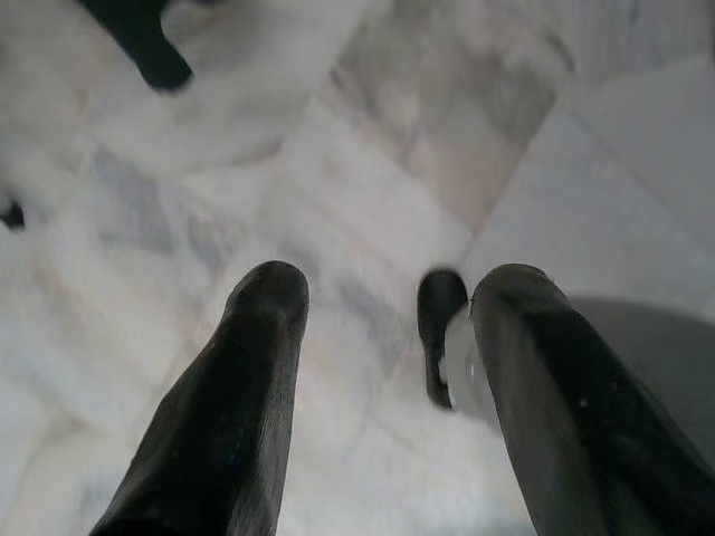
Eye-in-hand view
Tell me how far it is between the surface at (394,365) and the floor at (369,155). Tell me briefly.

Looks like 291 millimeters.

How far away does the surface at (371,285) sit from the point where this was shot? Tell me briefly.

Approximately 617 millimeters.

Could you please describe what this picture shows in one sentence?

Two dark gripper fingers reach over a pale, marble-patterned tiled floor, with a whitish rounded object and a small dark piece beside the right finger and other dark shapes at the upper left.

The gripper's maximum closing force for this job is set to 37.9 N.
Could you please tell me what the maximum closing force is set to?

37.9 N

how far away is the surface at (307,485) from the camera in this shot
Tell me briefly.

The camera is 619 millimeters from the surface at (307,485).

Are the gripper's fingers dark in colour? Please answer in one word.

Yes

